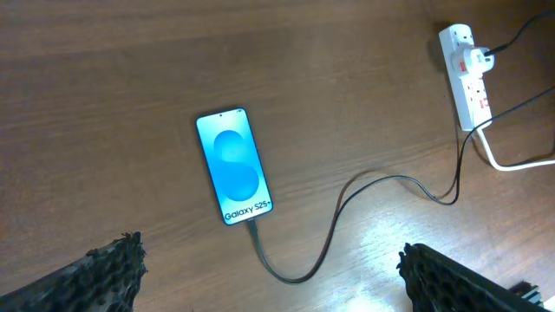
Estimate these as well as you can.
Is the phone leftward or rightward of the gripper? Left.
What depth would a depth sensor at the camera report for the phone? 40.3 centimeters.
